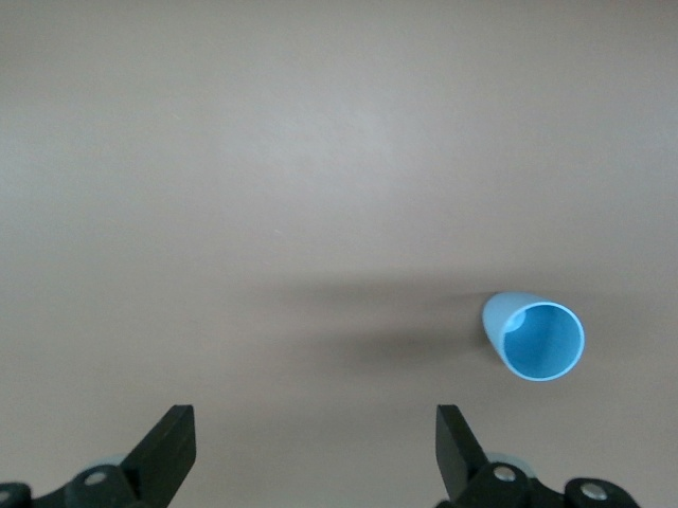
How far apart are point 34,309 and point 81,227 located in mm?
128

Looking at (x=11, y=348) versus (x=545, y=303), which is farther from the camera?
(x=11, y=348)

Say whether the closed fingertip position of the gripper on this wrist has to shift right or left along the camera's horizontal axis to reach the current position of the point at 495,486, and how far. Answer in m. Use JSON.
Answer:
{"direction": "right", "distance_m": 0.047}

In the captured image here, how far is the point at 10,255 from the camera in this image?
0.51 metres

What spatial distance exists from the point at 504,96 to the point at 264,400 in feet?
1.54

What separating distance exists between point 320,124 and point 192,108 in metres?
0.15

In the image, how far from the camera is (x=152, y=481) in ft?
0.39

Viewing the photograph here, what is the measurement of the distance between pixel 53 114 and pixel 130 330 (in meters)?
0.28

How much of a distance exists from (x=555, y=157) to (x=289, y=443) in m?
0.48

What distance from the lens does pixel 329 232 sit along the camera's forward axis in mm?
495

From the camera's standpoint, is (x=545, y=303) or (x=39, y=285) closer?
(x=545, y=303)

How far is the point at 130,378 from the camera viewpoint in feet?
1.74

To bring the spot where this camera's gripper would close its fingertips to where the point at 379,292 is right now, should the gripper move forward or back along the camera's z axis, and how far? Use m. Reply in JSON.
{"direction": "forward", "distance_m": 0.339}

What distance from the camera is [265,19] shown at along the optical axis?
0.46 meters

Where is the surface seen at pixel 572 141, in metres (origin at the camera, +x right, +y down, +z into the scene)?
(0.265, -0.135, 0.470)

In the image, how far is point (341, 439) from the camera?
20.94 inches

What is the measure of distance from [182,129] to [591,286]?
0.52 m

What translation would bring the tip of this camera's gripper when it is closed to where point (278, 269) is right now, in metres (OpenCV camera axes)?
(-0.068, -0.049, 0.339)

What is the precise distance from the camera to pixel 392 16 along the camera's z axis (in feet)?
1.50

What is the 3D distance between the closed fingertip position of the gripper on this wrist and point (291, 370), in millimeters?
370

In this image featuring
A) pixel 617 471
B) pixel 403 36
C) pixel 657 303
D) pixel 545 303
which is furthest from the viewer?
pixel 617 471

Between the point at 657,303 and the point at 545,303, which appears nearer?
the point at 545,303

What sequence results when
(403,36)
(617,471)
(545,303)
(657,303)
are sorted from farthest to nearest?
(617,471) > (657,303) > (403,36) > (545,303)

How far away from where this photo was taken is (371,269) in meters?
0.50

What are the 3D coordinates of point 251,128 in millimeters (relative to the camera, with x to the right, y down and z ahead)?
(-106, -153, 481)

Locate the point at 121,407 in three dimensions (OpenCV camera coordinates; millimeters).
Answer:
(-291, 197, 537)

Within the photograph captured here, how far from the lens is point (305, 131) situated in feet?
1.57
